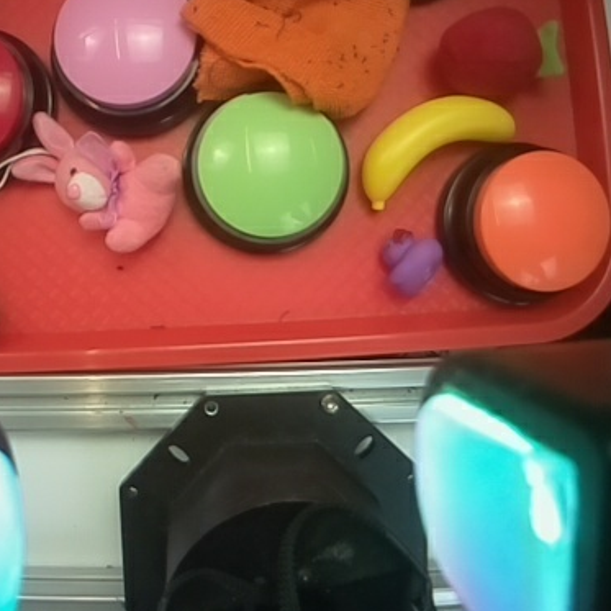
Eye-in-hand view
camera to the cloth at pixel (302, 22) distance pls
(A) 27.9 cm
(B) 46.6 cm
A
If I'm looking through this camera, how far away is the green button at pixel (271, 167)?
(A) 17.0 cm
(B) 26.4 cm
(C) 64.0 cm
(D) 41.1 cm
B
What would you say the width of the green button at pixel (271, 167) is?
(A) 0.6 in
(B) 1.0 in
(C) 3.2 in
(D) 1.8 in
C
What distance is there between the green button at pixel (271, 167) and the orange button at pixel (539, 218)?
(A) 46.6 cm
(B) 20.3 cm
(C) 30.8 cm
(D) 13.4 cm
D
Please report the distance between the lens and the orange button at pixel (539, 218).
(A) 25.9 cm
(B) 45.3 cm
A
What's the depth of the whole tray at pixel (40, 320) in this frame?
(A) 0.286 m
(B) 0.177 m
A
